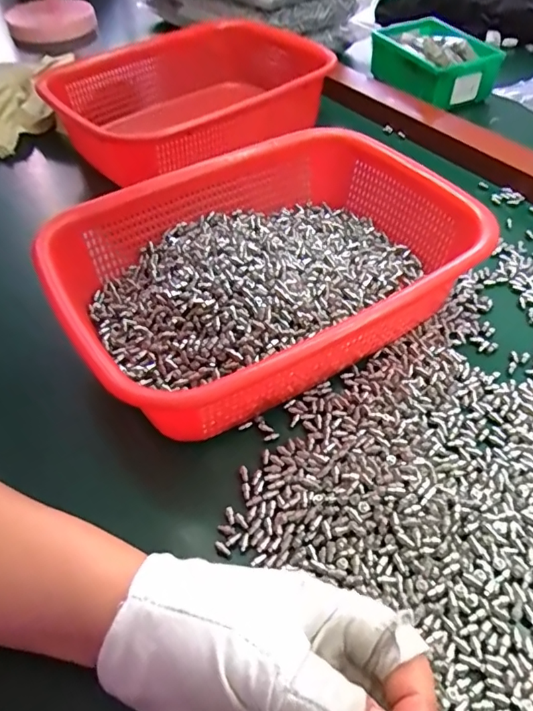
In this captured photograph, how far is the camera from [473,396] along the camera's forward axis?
1.108 ft

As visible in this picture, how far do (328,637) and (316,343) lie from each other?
14.4 cm

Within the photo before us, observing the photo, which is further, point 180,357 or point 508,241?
point 508,241

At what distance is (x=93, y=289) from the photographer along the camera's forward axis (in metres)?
0.39

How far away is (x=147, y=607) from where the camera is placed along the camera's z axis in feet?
0.61

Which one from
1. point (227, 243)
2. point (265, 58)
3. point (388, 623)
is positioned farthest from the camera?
point (265, 58)

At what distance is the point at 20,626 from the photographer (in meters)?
0.22

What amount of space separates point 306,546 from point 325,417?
0.09 metres

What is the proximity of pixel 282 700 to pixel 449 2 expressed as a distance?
932 millimetres

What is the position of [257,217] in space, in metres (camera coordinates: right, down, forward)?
(-0.008, -0.117, 0.433)

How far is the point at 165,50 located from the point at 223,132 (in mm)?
205

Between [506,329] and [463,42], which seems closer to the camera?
[506,329]

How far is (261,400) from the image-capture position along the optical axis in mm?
313

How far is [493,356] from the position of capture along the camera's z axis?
0.36 meters

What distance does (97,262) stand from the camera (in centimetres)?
39.0

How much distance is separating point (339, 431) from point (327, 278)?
120 mm

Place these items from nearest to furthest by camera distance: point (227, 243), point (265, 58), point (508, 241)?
point (227, 243), point (508, 241), point (265, 58)

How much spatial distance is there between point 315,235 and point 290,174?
0.07 m

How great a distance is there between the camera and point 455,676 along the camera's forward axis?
0.769 feet

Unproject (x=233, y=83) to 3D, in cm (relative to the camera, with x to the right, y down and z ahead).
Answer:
(-4.6, -38.1, 71.3)

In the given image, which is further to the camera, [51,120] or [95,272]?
[51,120]

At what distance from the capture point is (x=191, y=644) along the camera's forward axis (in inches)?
6.96

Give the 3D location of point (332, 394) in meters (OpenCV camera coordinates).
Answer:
(0.044, 0.026, 0.343)
